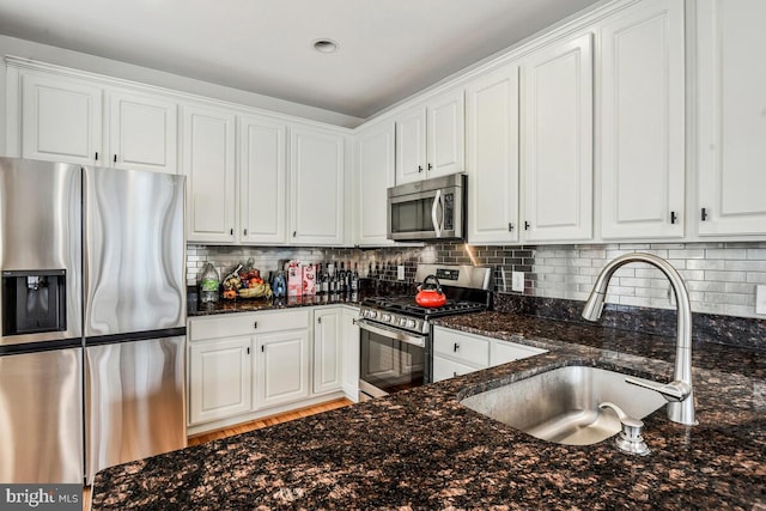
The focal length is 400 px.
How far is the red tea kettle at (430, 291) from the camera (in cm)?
255.5
